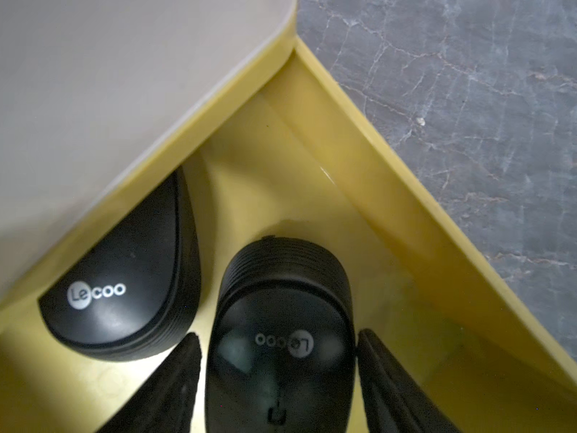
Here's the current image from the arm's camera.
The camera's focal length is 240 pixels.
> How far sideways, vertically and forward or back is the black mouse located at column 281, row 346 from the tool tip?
right 2mm, then up 14mm, then back 9mm
